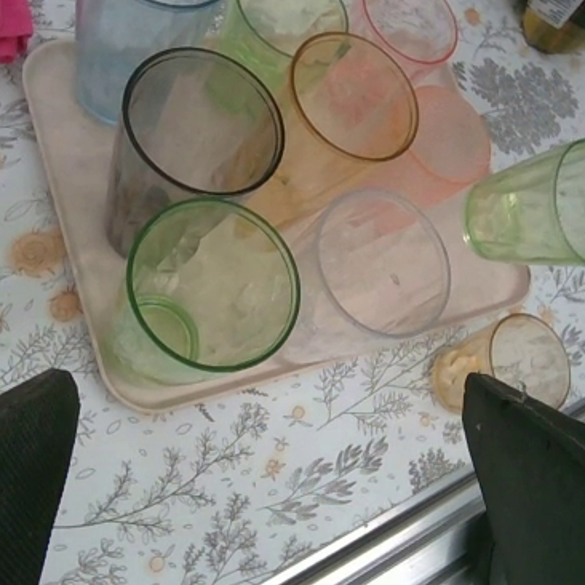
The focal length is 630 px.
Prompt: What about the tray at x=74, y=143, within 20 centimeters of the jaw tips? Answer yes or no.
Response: No

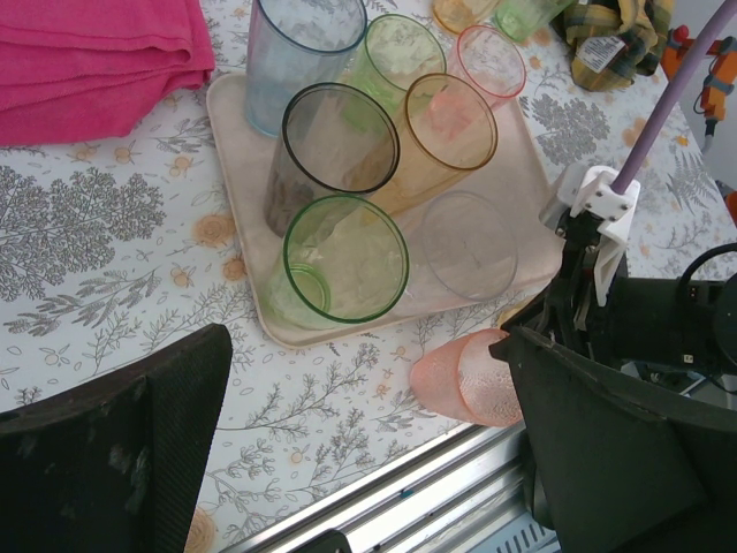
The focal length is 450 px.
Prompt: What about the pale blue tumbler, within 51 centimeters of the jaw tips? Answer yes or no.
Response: Yes

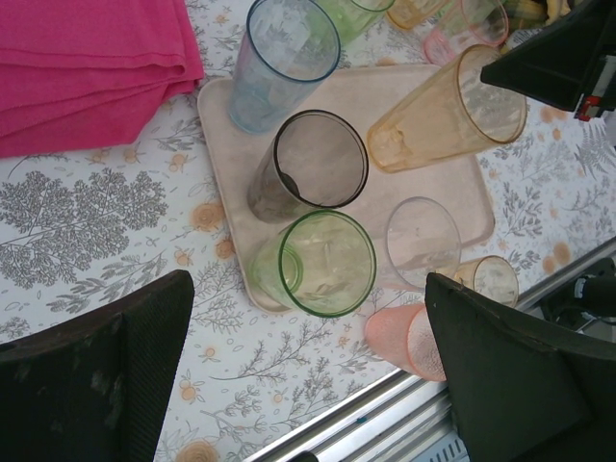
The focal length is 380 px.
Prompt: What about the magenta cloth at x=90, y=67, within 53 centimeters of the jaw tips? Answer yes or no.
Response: Yes

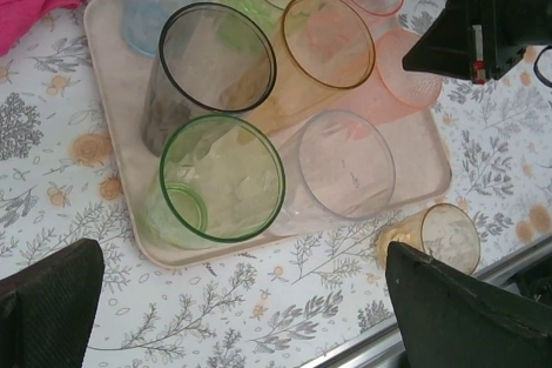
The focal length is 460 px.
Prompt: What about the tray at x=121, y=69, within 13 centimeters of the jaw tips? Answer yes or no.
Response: No

